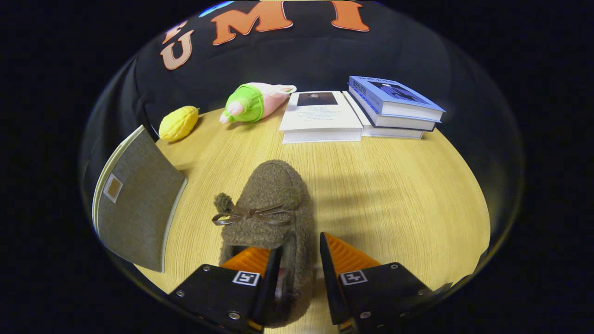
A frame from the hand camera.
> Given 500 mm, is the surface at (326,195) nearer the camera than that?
Yes
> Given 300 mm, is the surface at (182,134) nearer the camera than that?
No
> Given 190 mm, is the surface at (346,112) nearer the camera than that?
No
